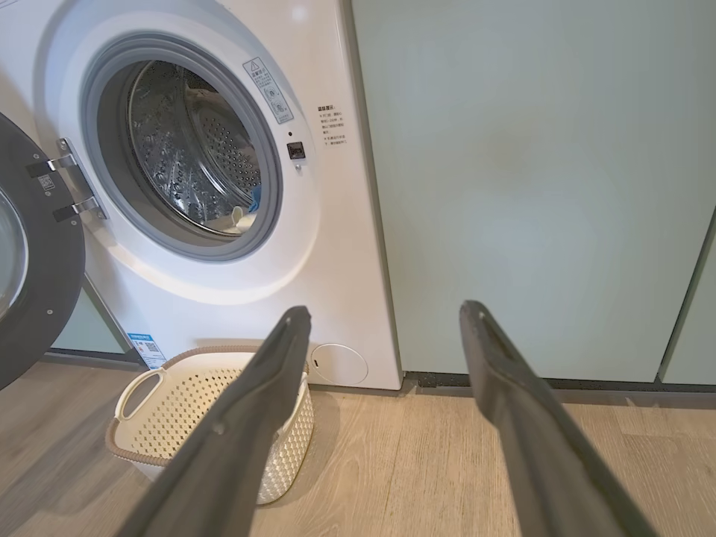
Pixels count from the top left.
Input: What depth does the camera see the spot at pixel (x=341, y=294) at?
A) 149 mm
B) 602 mm
C) 300 mm
Output: B)
Input: what depth is the spot at pixel (x=664, y=114) at
A) 259 mm
B) 185 mm
C) 364 mm
Output: C)
Input: Which is the far one, the spot at pixel (x=388, y=57) or the spot at pixel (x=66, y=469)?
A) the spot at pixel (x=388, y=57)
B) the spot at pixel (x=66, y=469)
Output: B)
Input: Quick check: how far is the spot at pixel (x=66, y=469) from the spot at pixel (x=568, y=333)?
A) 469 mm
B) 956 mm
C) 1949 mm
Output: B)
Input: Distance between the spot at pixel (x=341, y=294) and the spot at pixel (x=292, y=450) please
A) 397 mm
B) 254 mm
C) 162 mm
Output: B)
Input: What's the depth to the spot at pixel (x=292, y=450)?
A) 4960 mm
B) 2417 mm
C) 574 mm
D) 1178 mm
Output: C)
